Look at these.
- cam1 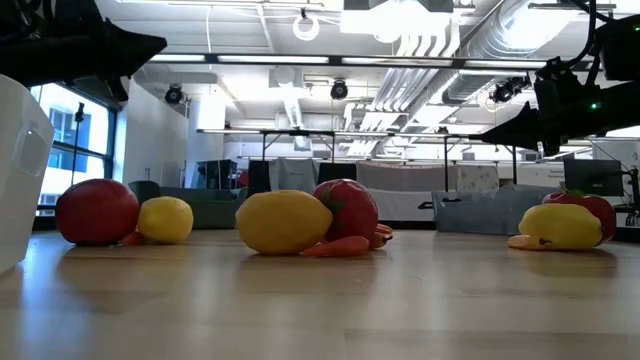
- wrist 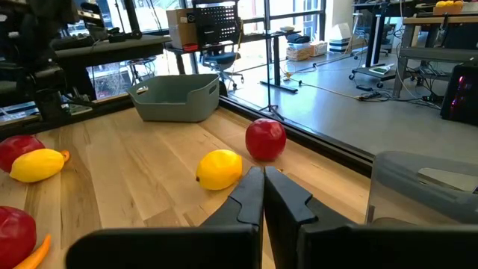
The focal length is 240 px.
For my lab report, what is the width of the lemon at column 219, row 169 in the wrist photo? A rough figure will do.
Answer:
6 cm
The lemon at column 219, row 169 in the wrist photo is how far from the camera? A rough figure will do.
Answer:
32 cm
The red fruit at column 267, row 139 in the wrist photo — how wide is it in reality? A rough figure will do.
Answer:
7 cm
